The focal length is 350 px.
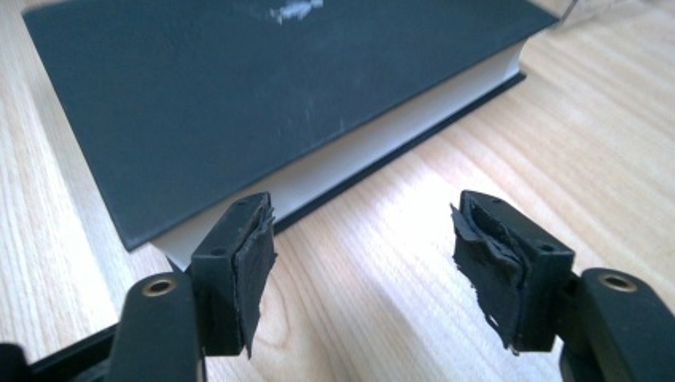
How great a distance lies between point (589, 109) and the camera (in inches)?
7.47

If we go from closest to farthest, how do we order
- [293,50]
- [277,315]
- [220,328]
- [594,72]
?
[220,328], [277,315], [293,50], [594,72]

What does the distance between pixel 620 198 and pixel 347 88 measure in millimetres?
136

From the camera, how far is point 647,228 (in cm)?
15.1

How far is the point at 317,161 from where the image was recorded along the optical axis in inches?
5.43

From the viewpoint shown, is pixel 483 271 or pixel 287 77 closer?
pixel 483 271

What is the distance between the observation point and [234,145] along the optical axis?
0.119 meters

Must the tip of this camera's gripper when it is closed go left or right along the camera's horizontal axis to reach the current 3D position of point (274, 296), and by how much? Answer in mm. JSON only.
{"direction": "left", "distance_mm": 32}

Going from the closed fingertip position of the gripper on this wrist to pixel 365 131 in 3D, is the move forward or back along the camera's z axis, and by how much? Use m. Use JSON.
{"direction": "forward", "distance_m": 0.031}

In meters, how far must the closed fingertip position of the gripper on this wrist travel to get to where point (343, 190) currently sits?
0.043

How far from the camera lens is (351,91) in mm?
134

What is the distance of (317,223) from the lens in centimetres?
14.7

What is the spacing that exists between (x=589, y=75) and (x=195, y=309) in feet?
0.803

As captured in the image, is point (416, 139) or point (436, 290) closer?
point (436, 290)

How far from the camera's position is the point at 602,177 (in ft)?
0.542

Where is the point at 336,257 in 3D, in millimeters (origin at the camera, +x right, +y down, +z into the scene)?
(0, 27, 139)

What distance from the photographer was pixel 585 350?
6.1cm

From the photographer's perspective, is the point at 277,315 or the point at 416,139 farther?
the point at 416,139

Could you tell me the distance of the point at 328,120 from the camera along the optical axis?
12.6 cm

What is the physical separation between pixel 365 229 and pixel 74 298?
0.114 m

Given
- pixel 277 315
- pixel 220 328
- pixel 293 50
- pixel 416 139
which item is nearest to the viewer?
pixel 220 328

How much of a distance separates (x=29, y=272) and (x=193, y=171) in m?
0.083

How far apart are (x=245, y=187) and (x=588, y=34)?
24.9 centimetres

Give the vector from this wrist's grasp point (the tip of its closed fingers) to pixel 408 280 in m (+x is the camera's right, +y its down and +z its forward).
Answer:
(0.019, 0.029, 0.023)

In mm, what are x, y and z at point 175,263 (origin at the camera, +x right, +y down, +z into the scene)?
(-56, 25, 121)

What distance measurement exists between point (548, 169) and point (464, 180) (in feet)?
0.143

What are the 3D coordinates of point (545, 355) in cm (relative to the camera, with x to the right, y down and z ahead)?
(6.8, 5.4, 11.2)
